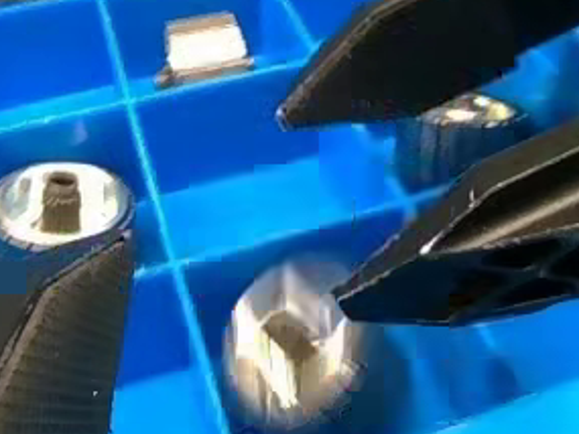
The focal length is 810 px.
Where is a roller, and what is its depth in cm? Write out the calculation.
Location: (291, 362)
Edge pixels: (266, 269), (317, 423)
Apparent size = √((317 − 266)² + (423 − 269)²) = 162 px
Physical size ≈ 3.4 cm
Distance = focal length × physical size / apparent size = 810 × 3.4 / 162 = 17.0 cm
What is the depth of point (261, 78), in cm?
22.2
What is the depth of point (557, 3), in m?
0.170
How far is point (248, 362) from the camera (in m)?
0.166
